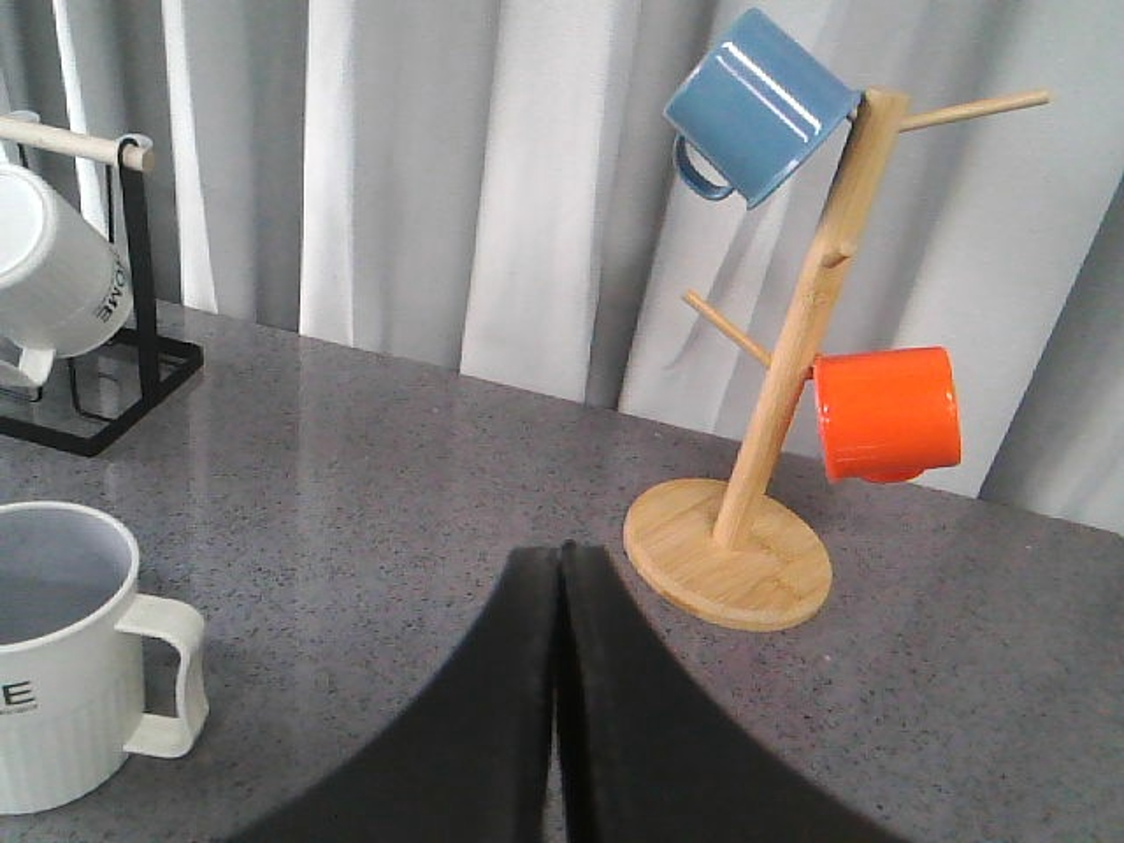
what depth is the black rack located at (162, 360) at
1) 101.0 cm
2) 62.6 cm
2) 62.6 cm
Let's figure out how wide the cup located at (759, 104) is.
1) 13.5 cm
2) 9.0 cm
2) 9.0 cm
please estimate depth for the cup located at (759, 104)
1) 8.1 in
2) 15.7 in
2) 15.7 in
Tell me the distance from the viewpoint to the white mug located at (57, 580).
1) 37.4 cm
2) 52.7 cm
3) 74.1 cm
1) 37.4 cm
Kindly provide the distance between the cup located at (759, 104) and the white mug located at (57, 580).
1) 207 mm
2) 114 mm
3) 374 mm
3) 374 mm
